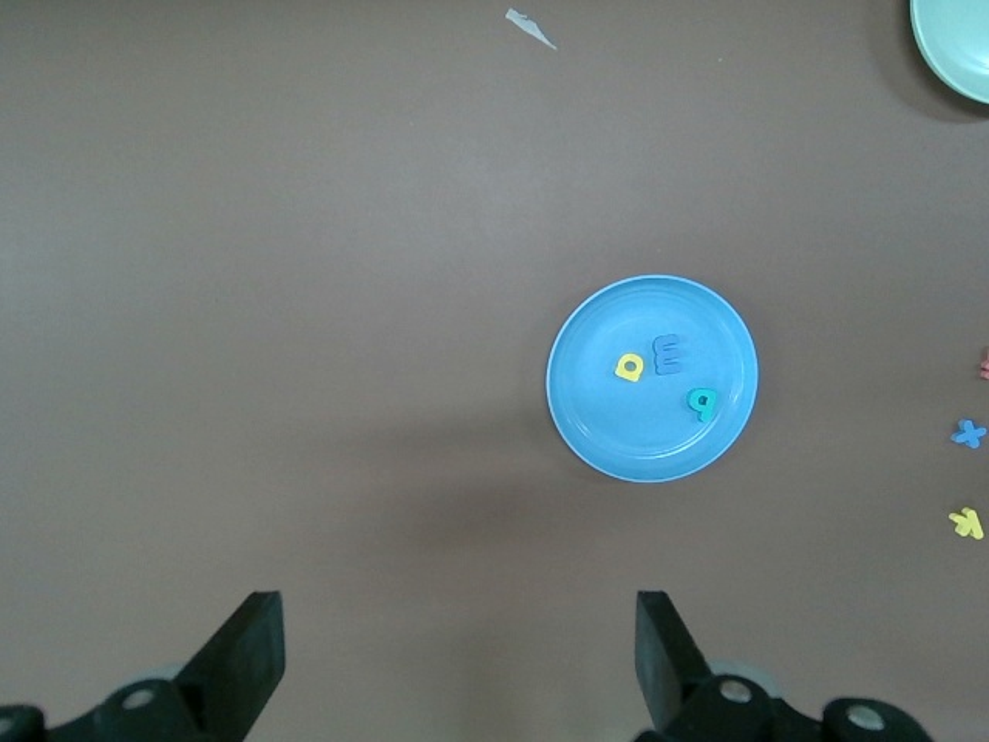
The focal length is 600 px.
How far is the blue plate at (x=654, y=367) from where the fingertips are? It's 444 mm.
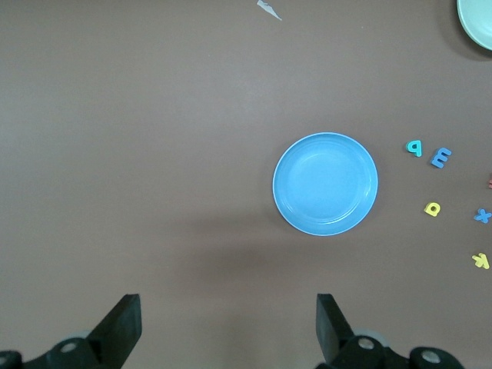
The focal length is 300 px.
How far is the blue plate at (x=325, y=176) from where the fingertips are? It's 447 mm.
